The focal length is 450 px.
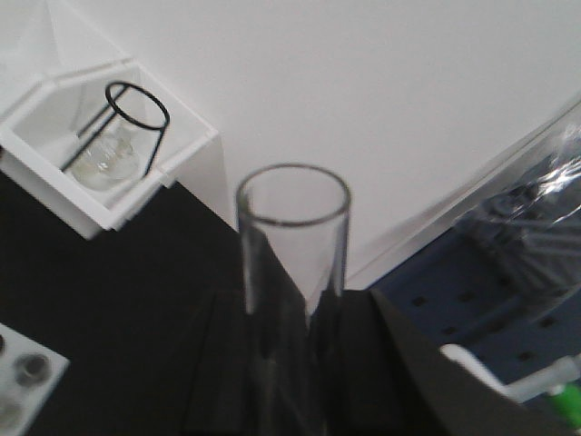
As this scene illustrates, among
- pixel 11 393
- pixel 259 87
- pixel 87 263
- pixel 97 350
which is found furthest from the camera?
pixel 259 87

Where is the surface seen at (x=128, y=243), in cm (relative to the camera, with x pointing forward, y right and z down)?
(56.0, -20.2, 4.9)

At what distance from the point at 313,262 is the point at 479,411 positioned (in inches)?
1.72

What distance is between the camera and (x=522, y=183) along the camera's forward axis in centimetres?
54.9

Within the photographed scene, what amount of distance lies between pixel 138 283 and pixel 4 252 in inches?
5.59

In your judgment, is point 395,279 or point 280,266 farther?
point 395,279

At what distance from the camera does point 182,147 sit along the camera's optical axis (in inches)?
23.82

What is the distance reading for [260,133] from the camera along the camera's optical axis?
653 millimetres

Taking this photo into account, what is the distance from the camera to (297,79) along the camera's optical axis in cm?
61.2

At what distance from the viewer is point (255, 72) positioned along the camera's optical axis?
2.022ft

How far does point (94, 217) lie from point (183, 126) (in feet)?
0.735

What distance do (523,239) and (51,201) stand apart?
546 mm

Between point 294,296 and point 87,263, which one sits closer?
point 294,296

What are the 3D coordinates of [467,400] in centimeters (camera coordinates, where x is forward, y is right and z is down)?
(6.9, 2.7, 3.0)

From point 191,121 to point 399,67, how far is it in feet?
0.978

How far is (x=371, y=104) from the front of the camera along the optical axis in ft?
2.008

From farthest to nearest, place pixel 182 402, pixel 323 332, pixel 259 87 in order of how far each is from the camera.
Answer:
pixel 259 87 → pixel 323 332 → pixel 182 402

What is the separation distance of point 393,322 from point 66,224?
50.4cm

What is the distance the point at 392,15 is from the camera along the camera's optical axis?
0.562 m

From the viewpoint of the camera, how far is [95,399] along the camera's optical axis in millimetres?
413

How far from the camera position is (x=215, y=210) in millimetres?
720

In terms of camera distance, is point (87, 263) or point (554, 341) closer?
point (87, 263)

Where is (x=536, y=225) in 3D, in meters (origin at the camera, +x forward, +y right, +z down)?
(0.546, 0.295, 0.026)
